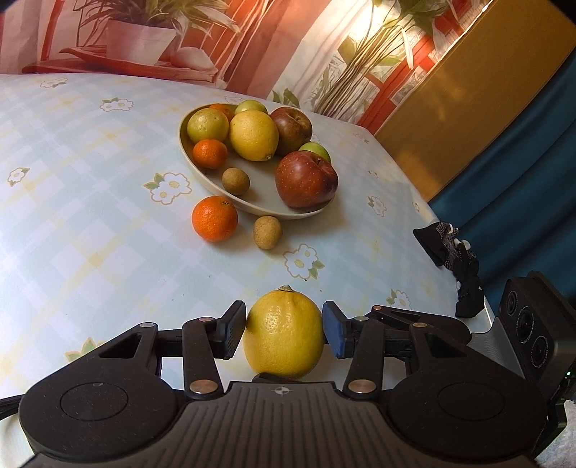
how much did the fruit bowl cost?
can't tell from the photo
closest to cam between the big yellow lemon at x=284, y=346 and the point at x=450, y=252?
The big yellow lemon
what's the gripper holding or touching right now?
it has a round yellow fruit between its black fingers.
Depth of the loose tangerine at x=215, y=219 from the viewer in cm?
About 20.4 centimeters
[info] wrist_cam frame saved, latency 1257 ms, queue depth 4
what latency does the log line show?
the log shows a latency of 1257 ms.
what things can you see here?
there's a bowl of mixed fruit, some loose fruit, a checked tablecloth with flowers, potted plants and black gripper parts.
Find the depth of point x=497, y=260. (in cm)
About 59.8 centimeters
